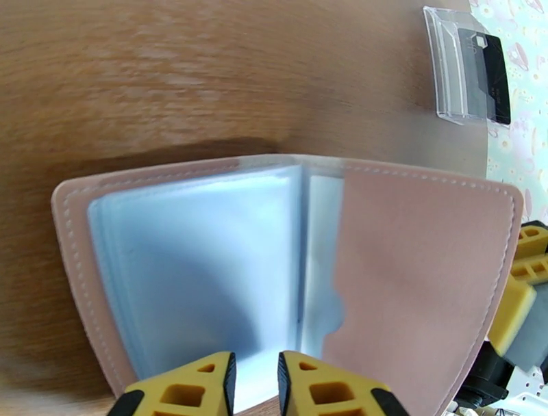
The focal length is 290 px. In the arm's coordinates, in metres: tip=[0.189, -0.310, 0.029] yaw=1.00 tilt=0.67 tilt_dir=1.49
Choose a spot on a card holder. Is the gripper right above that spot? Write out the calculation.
Card holder: at (411, 274)
Going straight down, the gripper lands at: (245, 338)
Error right in the picture ≈ 0.026 m
Error up in the picture ≈ 0.035 m
Picture right, in the arm's axes = (cos(yaw), sin(yaw)) = (cos(1.00), sin(1.00)) = (0.540, 0.841)
Picture up, in the arm's axes = (-sin(yaw), cos(yaw)) = (-0.841, 0.540)
Move = error right × picture right + error up × picture up = 0.026 × (0.540, 0.841) + 0.035 × (-0.841, 0.540) = (-0.015, 0.041) m
Goal = tip + move = (0.189, -0.310) + (-0.015, 0.041) = (0.174, -0.269) m
Length of the move = √((-0.015)² + 0.041²) = 0.044 m
Lined up (within 0.02 m)? 0.044 ≥ 0.02, so no
